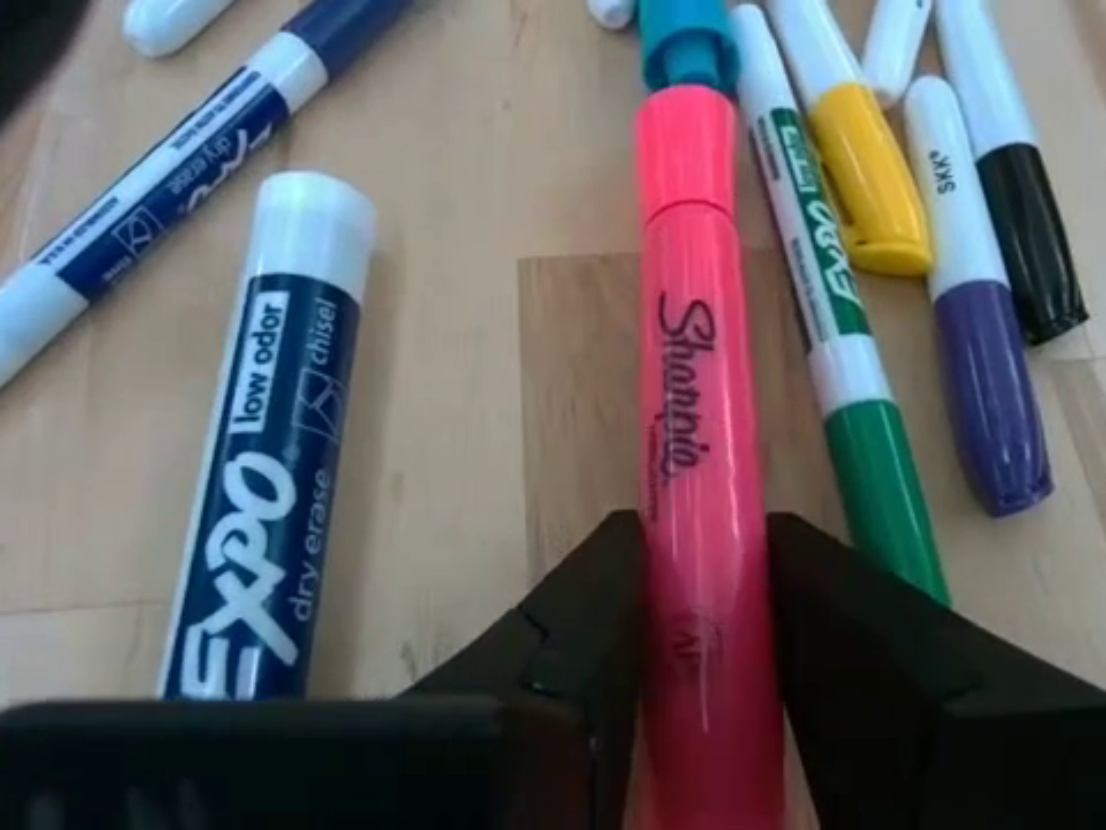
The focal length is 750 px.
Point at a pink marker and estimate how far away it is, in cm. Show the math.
Location: (694, 416)
Edge pixels: (644, 415), (755, 414)
Size in the image = sqrt((755 - 644)^2 + (415 - 414)^2) = 111 px
Physical size ≈ 1.6 cm
Distance = focal length * physical size / size in the image = 750 * 1.6 / 111 = 10.8 cm
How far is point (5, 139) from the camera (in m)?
0.135
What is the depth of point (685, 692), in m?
0.089
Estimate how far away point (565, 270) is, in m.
0.131
